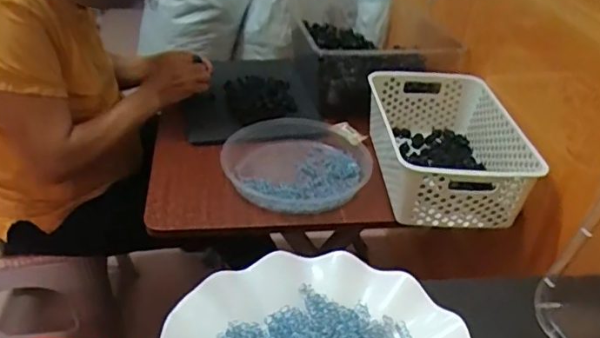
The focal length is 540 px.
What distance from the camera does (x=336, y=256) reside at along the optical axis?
39.6cm

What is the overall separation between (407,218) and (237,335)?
48.6 cm

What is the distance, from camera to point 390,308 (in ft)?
1.194

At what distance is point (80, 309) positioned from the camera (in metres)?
1.274

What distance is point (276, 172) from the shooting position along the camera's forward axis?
902 millimetres

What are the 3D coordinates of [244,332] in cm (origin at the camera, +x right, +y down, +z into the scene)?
(-3.5, 10.3, 34.0)

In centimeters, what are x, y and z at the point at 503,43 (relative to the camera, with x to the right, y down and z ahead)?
(39.4, -24.2, 104.4)

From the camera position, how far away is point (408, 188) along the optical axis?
736 mm

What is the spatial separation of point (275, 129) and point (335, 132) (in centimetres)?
10.8

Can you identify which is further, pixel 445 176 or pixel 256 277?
pixel 445 176

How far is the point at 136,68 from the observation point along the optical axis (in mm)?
1097

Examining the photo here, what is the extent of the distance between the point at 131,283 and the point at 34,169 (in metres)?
0.604

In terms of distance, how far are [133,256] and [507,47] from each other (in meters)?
0.971

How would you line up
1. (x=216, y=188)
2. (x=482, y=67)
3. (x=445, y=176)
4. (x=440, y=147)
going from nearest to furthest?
(x=445, y=176) < (x=216, y=188) < (x=440, y=147) < (x=482, y=67)

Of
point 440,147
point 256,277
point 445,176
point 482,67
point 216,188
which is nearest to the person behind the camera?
point 256,277

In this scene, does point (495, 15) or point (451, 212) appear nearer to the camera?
point (451, 212)

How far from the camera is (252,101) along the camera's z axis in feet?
3.475

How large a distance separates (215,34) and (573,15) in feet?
3.764

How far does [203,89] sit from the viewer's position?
1005 millimetres

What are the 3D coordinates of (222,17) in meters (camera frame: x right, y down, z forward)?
(-0.272, -0.528, 1.877)

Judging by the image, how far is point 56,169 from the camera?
88.5 cm

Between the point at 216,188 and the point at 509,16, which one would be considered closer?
the point at 216,188

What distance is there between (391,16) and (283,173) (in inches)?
29.88
